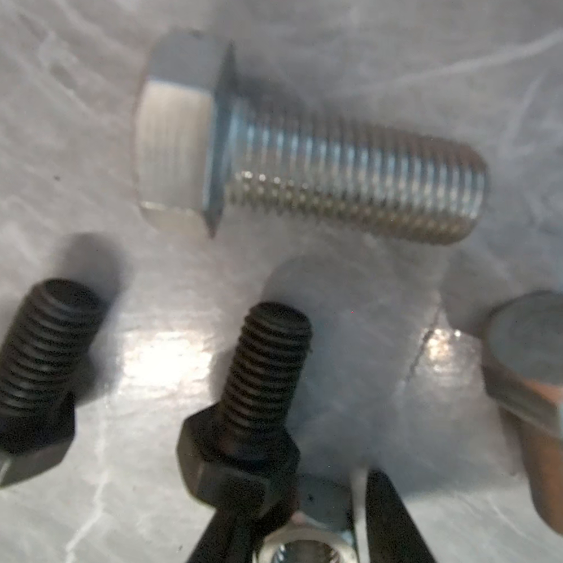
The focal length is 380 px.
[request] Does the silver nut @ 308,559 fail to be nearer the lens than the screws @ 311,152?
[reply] yes
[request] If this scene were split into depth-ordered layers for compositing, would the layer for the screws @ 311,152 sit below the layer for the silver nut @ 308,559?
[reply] no
